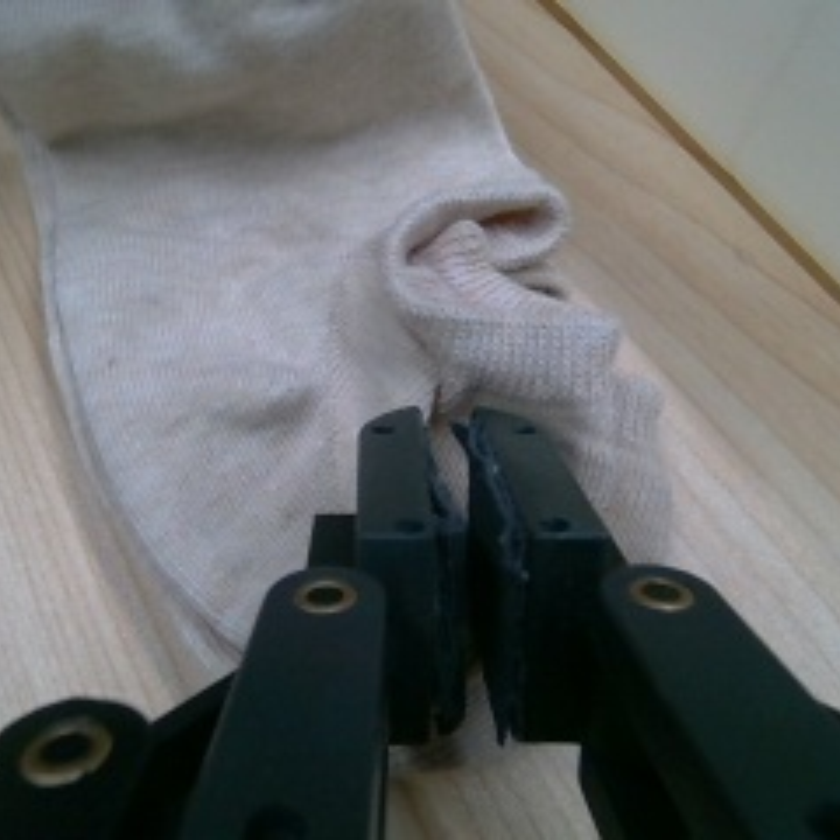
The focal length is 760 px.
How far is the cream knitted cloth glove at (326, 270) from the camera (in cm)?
12.2
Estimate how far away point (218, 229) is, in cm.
13.3
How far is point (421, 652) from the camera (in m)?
0.071
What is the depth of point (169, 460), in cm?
10.4
